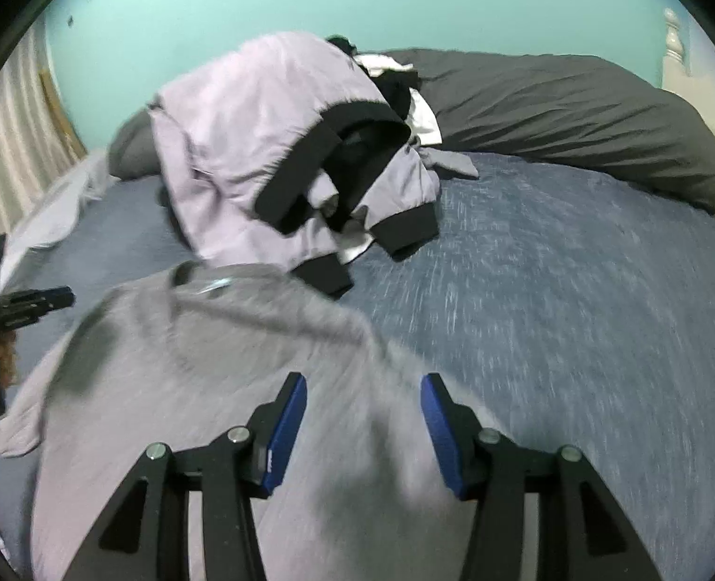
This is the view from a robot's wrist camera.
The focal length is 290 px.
which of the spot at (176,226) and the blue bed at (575,290) does the camera see from farther away
Answer:
That would be the spot at (176,226).
Checking: how far is the grey garment at (214,360) from my camera right now?
Answer:
23.8 cm.
I'm trying to tell which is farther from the camera, the spot at (607,234) or the spot at (334,454).
Answer:
The spot at (607,234) is the more distant one.
